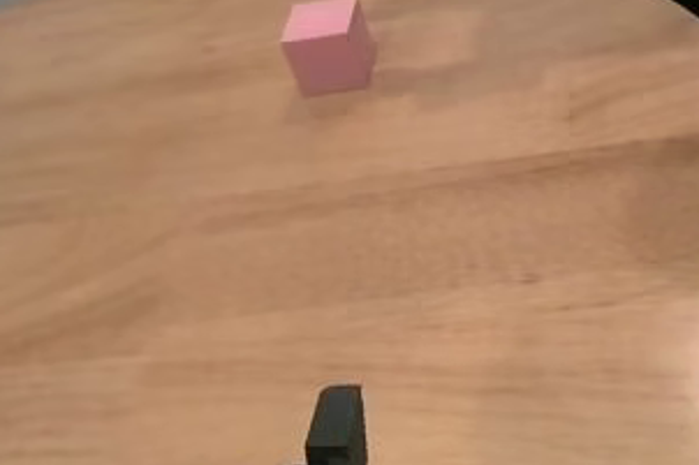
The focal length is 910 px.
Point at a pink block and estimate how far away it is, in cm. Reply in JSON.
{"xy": [327, 42], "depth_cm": 38.4}
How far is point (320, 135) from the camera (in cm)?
38.1
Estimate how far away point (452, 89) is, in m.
0.386
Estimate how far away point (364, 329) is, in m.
0.298
